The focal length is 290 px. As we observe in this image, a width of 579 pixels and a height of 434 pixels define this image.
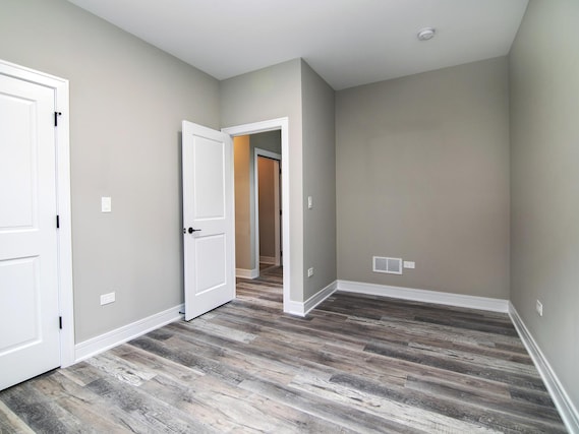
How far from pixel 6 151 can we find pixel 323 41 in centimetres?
275

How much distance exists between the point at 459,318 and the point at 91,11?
444cm

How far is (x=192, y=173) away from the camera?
3.05 meters

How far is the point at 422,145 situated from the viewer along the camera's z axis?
12.0 feet

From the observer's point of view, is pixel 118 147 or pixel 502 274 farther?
pixel 502 274

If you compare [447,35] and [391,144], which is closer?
[447,35]

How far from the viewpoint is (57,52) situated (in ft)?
6.81

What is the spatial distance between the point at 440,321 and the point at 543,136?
190cm

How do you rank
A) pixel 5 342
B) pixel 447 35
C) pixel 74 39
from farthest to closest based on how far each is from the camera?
pixel 447 35 → pixel 74 39 → pixel 5 342

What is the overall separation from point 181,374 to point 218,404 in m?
0.45

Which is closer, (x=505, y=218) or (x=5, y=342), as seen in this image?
(x=5, y=342)

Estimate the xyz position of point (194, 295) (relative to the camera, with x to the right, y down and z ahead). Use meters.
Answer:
(-1.02, 0.84, 3.06)

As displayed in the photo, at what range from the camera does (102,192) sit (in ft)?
7.75

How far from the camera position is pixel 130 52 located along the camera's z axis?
259cm

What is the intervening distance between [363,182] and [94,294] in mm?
3310

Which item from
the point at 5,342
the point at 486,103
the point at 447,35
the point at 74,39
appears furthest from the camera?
the point at 486,103

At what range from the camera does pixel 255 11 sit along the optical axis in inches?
93.9

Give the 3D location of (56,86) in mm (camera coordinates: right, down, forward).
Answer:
(-1717, -958, 2050)

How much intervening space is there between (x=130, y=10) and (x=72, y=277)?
2185 millimetres

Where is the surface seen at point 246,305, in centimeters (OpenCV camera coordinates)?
(-53, 108, 352)

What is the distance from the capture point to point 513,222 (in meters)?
3.09

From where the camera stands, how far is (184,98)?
3.14 meters

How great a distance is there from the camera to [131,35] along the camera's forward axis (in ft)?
8.49
